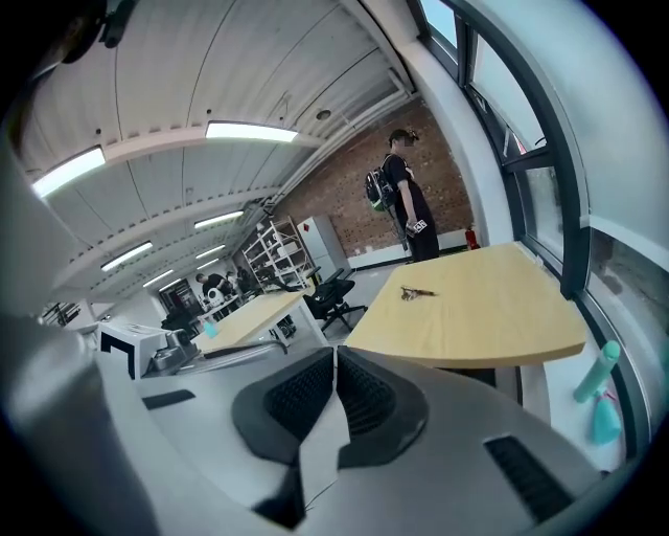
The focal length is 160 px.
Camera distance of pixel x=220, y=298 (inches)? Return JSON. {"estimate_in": 119.8}
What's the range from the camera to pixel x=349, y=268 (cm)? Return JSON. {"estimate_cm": 370.1}
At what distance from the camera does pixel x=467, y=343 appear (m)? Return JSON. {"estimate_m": 0.265}
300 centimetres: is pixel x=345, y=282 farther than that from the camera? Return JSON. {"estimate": false}
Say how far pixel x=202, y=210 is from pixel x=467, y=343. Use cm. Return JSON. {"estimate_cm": 409.1}
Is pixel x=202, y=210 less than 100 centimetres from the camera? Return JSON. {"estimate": false}
